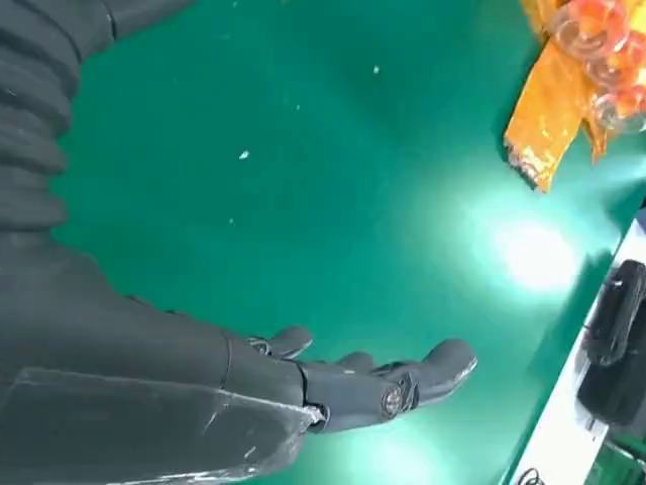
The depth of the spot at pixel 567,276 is 22.1 inches.
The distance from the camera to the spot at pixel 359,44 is 10.9 inches.
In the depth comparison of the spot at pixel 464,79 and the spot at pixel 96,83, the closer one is the spot at pixel 96,83.
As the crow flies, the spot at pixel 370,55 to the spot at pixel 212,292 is 7.1 inches.
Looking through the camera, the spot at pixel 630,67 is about 15.4 inches away.
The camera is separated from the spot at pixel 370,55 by 11.2 inches.
